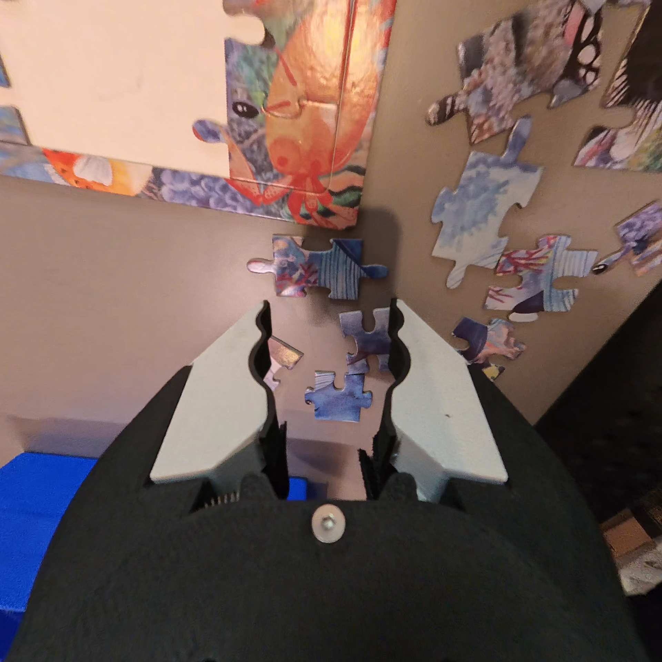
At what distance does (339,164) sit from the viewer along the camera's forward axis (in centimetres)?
12.6

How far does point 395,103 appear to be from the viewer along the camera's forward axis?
0.377 ft

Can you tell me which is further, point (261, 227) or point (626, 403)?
point (626, 403)

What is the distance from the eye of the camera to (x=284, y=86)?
0.113m

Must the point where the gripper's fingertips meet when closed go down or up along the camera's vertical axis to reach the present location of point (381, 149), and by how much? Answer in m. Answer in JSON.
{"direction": "up", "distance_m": 0.065}

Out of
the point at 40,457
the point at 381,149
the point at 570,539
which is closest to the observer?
the point at 570,539

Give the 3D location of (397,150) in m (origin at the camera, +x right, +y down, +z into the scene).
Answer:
(0.029, -0.080, 0.123)

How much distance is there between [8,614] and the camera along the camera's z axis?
0.263 m

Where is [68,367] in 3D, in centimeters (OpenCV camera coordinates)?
(-18.9, 2.6, 19.9)

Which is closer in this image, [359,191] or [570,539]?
[570,539]

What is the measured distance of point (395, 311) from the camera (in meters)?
0.124

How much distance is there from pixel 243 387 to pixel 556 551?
7.7 centimetres

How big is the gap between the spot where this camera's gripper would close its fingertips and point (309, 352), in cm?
4.5

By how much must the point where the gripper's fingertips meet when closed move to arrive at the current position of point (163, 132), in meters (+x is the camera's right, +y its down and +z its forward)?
(-0.075, -0.072, -0.028)

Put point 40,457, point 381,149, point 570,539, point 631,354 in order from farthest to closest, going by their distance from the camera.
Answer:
point 40,457 > point 631,354 > point 381,149 > point 570,539

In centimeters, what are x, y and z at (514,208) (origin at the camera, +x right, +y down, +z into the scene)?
(8.8, -5.8, 13.2)

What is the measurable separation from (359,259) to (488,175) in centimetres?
6.8

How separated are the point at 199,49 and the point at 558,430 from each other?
28.6 cm

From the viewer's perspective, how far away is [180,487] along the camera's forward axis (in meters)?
0.058

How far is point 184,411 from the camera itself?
0.246 feet

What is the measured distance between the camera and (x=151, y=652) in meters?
0.037

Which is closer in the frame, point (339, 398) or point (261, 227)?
point (261, 227)

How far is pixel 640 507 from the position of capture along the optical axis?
1428 mm

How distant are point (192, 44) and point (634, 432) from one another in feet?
1.011

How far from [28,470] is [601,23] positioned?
449 millimetres

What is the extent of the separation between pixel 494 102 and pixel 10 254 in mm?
255

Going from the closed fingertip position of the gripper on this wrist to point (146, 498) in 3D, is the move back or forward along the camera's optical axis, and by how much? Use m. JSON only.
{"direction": "back", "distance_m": 0.095}
